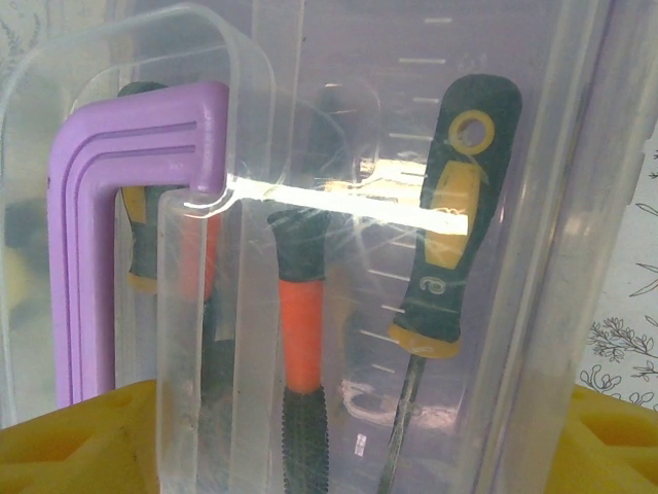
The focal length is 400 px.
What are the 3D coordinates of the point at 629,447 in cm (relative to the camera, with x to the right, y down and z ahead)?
(4.7, 3.2, 6.3)

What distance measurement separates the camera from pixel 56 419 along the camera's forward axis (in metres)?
0.072

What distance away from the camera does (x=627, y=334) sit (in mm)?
159

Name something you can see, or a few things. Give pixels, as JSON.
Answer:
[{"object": "clear lid", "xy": [339, 42]}]

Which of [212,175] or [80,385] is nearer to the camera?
[212,175]

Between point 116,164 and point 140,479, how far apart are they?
0.065 metres

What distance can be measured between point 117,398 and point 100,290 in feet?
0.085

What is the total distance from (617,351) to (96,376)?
18.6 cm

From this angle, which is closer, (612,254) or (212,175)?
(212,175)

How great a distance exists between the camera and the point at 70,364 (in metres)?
0.100

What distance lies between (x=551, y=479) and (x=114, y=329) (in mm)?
100

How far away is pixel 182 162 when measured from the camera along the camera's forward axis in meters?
0.077

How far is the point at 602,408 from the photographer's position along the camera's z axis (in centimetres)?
7.3

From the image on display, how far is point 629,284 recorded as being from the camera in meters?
0.156

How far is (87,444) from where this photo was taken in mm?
65

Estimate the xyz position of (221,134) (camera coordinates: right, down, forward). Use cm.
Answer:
(-2.1, -2.1, 7.5)

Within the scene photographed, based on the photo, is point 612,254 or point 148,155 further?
point 612,254

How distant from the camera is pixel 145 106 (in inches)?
3.08
